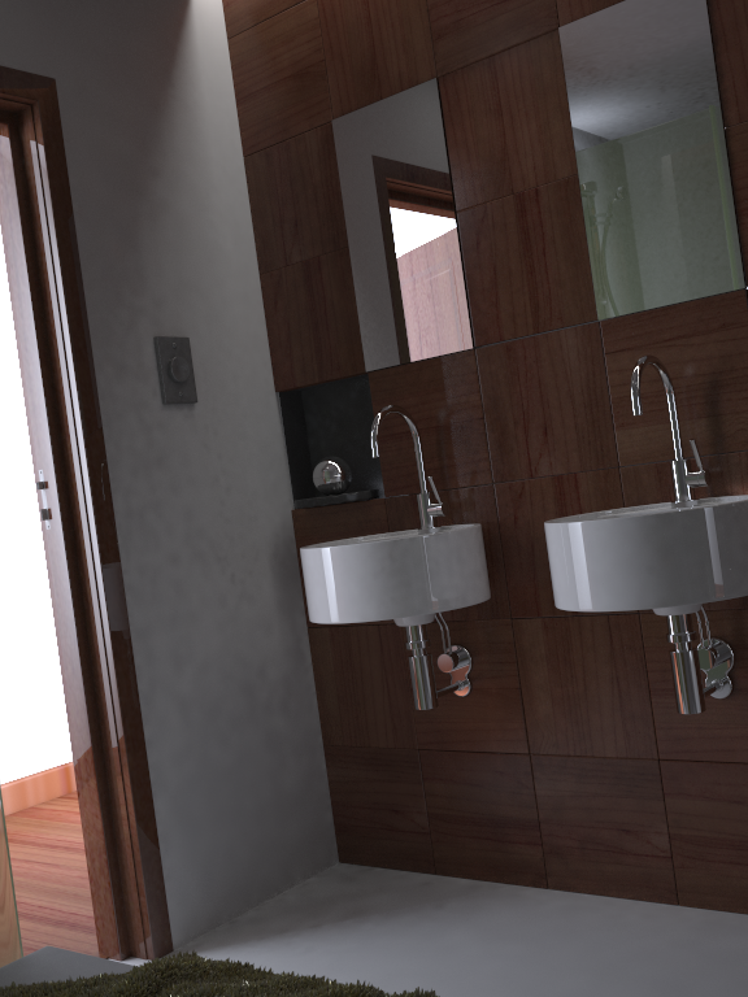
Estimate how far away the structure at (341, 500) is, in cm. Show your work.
Edges: (293, 505), (378, 493)
True span ≈ 22.2 cm
Span in pixels = √((378 − 293)² + (505 − 493)²) = 86 px
Focal length ≈ 1150 px
Depth = focal length × true span ÷ span in pixels = 1150 × 22.2 ÷ 86 = 296.9 cm
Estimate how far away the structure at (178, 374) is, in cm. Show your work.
Edges: (171, 336), (180, 404)
True span ≈ 16.7 cm
Span in pixels = √((180 − 171)² + (404 − 336)²) = 69 px
Depth = focal length × true span ÷ span in pixels = 1150 × 16.7 ÷ 69 = 278.3 cm
